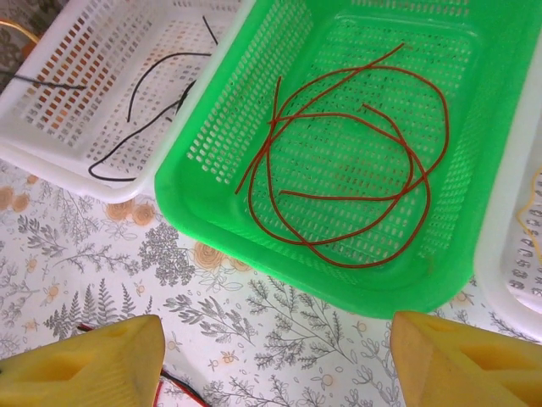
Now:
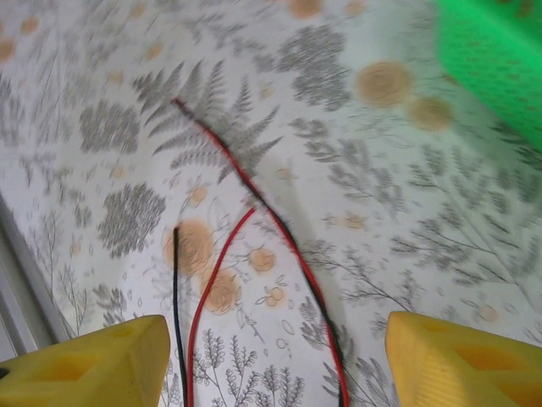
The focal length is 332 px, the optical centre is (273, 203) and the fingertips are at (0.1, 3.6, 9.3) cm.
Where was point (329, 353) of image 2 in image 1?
out of view
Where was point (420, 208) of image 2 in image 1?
[263, 326]
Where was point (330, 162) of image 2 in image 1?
[199, 321]
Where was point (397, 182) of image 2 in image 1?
[243, 315]
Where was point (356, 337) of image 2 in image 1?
out of view
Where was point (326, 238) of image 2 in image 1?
[215, 378]
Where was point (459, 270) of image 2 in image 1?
[300, 358]
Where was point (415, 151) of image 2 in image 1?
[245, 288]
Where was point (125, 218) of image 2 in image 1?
out of view
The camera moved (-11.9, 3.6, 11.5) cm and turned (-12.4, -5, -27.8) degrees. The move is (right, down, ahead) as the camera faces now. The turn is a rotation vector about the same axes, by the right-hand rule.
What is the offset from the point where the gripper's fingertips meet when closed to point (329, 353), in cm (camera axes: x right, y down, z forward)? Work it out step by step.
Same point in image 1: out of view, so can't triangulate
Depth ~ 21.1 cm
Right of the camera = (x - centre x) * depth / focal length = (329 - 273) * 21.1 / 332 = 3.6 cm
Down from the camera = (y - centre y) * depth / focal length = (353 - 203) * 21.1 / 332 = 9.5 cm
Offset = (right, down, depth) - fingertips = (3.6, 9.5, 21.1) - (0.1, 3.6, 9.3) = (3.5, 5.9, 11.8) cm
Is that point where the fingertips would close? no
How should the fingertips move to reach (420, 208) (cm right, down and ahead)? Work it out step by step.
Same point in image 1: (263, 326)
Lens distortion: small
Without the rotation = (263, 326) rotated by (12.4, 5, 27.8) degrees = (254, 241)
Disparity in x = 254 - 420 = -166 px
Pixels from centre = 254 - 273 = -19 px
Depth = (focal length * move right - pixels from centre * move ahead) / disparity = (332 * (-11.9) - (-19) * 11.5) / (-166) = (-3950.8 - (-218.5)) / (-166) = -3732.3 / (-166) = 22.5 cm
Right of the camera = (x - centre x) * depth / focal length = (420 - 273) * 22.5 / 332 = 10.0 cm
Down from the camera = (y - centre y) * depth / focal length = (208 - 203) * 22.5 / 332 = 0.3 cm
Offset = (right, down, depth) - fingertips = (10.0, 0.3, 22.5) - (0.1, 3.6, 9.3) = (9.9, -3.3, 13.2) cm
Is that point where the fingertips would close? no
